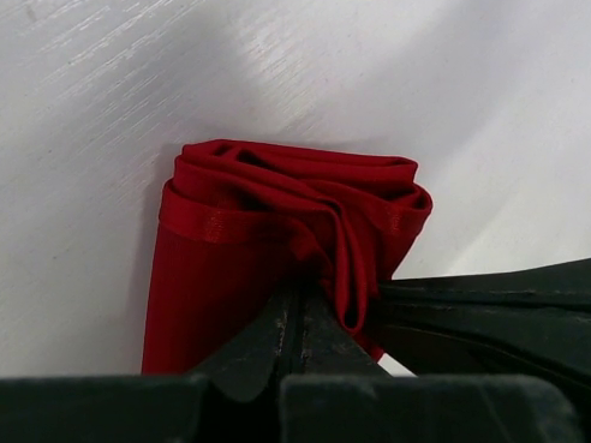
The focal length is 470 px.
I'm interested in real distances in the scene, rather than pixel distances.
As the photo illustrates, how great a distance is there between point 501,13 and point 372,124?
0.232ft

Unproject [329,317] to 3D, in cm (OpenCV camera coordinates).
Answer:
(0.8, 2.2, 10.8)

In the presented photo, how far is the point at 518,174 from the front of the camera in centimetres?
21.6

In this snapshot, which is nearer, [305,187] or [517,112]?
[305,187]

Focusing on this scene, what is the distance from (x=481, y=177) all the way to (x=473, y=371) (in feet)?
0.376

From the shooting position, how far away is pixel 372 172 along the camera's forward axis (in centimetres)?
13.2

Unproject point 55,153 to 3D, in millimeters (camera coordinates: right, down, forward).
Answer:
(-51, -15, 104)

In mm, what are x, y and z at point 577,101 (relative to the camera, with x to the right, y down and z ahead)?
(140, -60, 227)

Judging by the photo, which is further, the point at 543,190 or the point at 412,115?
the point at 543,190

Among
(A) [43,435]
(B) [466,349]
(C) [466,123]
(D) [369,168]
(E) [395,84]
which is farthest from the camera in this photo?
(C) [466,123]

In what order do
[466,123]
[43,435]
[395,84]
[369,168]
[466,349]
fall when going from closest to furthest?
[43,435]
[466,349]
[369,168]
[395,84]
[466,123]

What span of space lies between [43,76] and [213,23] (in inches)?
1.54

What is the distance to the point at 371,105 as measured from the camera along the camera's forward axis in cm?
15.0

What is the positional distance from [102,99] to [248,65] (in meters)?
0.037

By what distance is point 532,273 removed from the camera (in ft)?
0.335

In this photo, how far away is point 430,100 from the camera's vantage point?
164mm

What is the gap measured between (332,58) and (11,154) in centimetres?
8.5

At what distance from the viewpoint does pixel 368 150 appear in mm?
155

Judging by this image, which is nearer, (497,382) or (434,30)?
(497,382)

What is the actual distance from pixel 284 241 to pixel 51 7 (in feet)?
0.232

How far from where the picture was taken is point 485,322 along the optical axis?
0.098m

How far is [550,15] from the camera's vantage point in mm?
190

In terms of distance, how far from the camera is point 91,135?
0.106 metres
